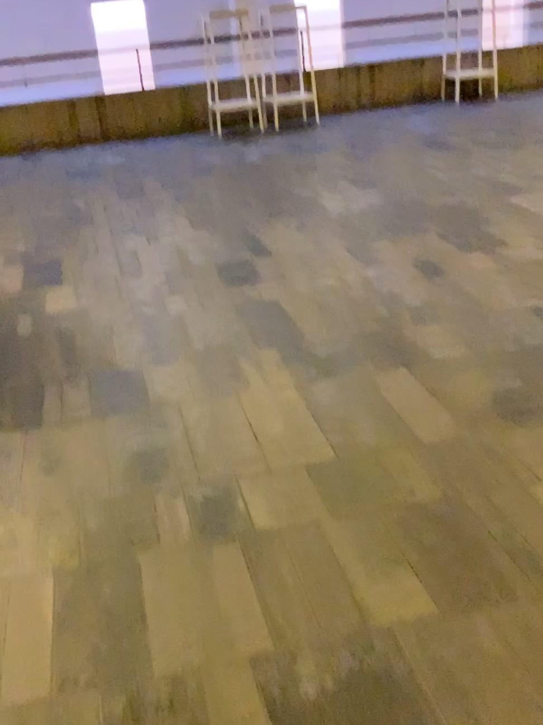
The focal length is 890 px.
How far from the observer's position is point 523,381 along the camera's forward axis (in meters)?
2.99

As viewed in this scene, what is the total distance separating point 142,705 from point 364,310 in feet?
7.79

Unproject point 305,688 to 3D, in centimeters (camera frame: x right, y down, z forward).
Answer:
(7, 63, 169)

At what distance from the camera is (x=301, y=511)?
2309mm

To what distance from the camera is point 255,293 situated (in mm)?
4138

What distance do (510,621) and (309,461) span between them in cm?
88

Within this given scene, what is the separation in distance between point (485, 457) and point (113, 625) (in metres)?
1.15

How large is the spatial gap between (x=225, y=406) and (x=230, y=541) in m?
0.83

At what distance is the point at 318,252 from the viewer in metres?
4.66

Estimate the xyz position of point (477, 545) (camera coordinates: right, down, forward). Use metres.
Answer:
(0.49, 0.43, 2.09)

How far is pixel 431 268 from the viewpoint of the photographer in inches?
167

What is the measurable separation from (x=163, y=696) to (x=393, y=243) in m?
3.28

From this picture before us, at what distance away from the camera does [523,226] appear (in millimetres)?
4670

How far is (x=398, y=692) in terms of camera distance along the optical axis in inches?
65.2

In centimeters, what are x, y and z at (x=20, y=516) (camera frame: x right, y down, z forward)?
(-68, 42, 239)

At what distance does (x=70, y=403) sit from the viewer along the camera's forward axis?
3.09m

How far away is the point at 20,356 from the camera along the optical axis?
353 cm
